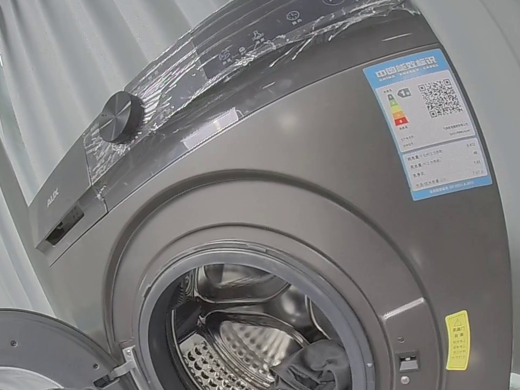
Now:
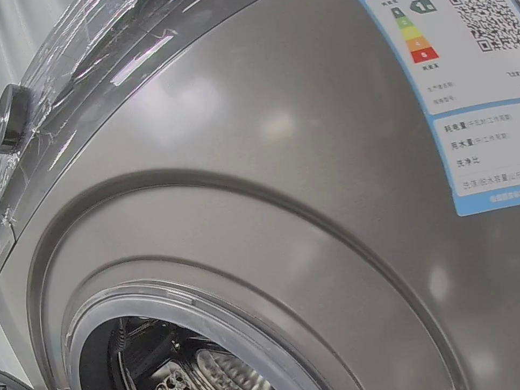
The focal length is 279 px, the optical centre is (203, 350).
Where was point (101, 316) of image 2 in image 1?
[186, 267]
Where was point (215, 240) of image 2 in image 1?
[281, 213]
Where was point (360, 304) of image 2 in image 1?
[364, 248]
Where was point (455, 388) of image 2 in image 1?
[423, 296]
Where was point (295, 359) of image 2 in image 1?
[328, 283]
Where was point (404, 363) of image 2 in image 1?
[391, 281]
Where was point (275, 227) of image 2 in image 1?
[318, 206]
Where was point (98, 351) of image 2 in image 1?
[163, 305]
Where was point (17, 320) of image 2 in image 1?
[86, 282]
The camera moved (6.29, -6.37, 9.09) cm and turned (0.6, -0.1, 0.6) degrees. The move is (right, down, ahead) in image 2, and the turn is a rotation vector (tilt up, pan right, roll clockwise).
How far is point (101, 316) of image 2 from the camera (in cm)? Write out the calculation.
Same point in image 1: (186, 267)
Lens distortion: small
With the camera's turn undone = (186, 267) rotated by (-0.6, 0.1, -0.6) degrees = (186, 270)
Disparity in x = 186 - 101 = 85 px
Pixels from centre = 186 - 203 = -17 px
Depth = (focal length * move right - pixels from centre * move ahead) / disparity = (279 * 6.29 - (-17) * 9.09) / 85 = (1754.91 - (-154.53)) / 85 = 1909.44 / 85 = 22.5 cm
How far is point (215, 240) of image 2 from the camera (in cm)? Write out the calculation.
Same point in image 1: (281, 213)
Lens distortion: too large to triangulate
Depth ≈ 14.1 cm
